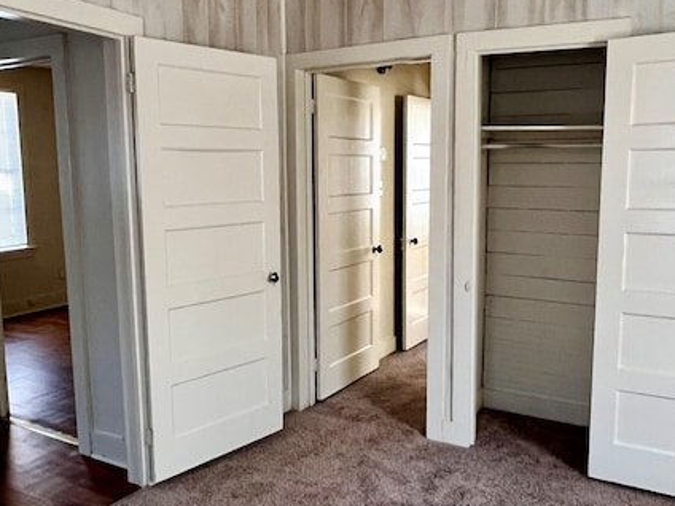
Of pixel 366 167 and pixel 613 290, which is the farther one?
pixel 366 167

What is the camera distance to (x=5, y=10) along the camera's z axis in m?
2.45

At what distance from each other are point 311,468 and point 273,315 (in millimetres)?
849

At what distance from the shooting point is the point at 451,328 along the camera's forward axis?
3535mm

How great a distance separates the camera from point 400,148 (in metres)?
5.12

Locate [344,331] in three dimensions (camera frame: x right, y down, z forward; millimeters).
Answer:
(49, 532, 4470)

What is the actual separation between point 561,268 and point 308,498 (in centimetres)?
196

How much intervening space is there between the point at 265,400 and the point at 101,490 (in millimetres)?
936

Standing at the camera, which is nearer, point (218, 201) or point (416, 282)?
point (218, 201)

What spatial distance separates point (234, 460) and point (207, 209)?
131 cm

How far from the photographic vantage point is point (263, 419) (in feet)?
12.0

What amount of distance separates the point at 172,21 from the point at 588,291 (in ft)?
8.70

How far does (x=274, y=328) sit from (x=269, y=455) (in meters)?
0.68

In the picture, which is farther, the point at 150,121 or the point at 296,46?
the point at 296,46

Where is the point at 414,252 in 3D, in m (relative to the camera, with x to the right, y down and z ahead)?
(0.61, 0.00, 5.27)

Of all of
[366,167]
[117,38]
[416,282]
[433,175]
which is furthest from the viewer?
[416,282]

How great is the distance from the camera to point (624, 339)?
9.91 ft

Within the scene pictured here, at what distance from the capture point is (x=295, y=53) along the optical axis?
151 inches

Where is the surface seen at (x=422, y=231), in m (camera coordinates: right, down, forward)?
(0.69, -0.17, 5.36)

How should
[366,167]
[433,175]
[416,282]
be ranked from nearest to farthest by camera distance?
[433,175], [366,167], [416,282]

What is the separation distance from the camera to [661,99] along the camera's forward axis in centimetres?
281

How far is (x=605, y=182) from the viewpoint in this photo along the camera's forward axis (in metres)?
2.97

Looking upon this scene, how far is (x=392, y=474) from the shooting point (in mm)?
3271
